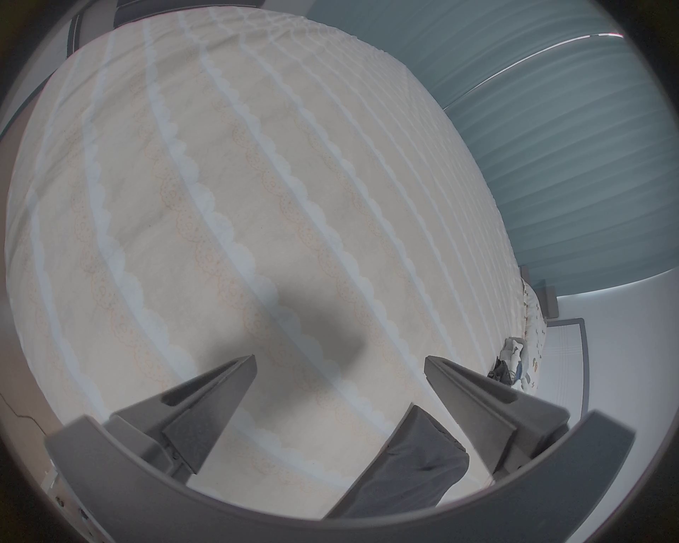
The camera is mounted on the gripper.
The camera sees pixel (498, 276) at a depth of 0.490 m.
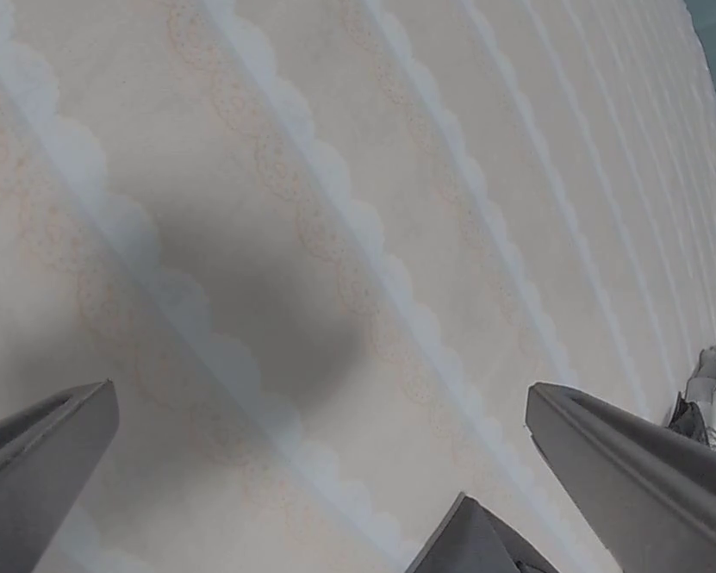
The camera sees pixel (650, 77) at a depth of 0.464 m.
